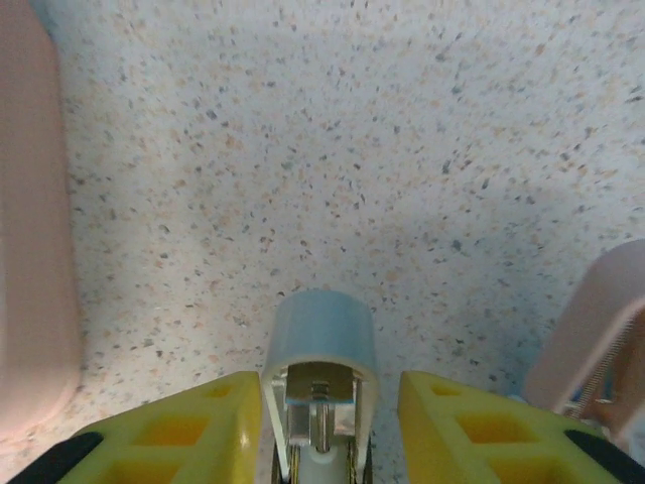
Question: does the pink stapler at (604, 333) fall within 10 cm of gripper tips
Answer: yep

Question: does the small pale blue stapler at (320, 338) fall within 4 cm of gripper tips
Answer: yep

